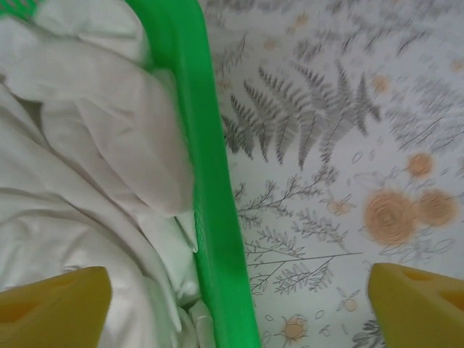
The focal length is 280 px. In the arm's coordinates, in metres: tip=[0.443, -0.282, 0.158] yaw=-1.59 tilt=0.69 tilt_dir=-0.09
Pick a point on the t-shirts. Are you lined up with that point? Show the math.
T-shirts: pixel (94, 137)
Going straight down, the gripper lands at: (234, 266)
Offset right in the image ≈ -0.093 m
Offset up in the image ≈ 0.082 m
Image right, in the arm's axes = (cos(yaw), sin(yaw)) = (cos(-1.59), sin(-1.59)) = (-0.019, -1.000)
Image up, in the arm's axes = (-sin(yaw), cos(yaw)) = (1.000, -0.019)
Move = offset right × image right + offset up × image up = -0.093 × (-0.019, -1.000) + 0.082 × (1.000, -0.019) = (0.084, 0.091) m
Goal = tip + move = (0.443, -0.282) + (0.084, 0.091) = (0.527, -0.191) m
Length of the move = √(0.084² + 0.091²) = 0.124 m
Lined up (within 0.02 m)? 0.124 ≥ 0.02, so no
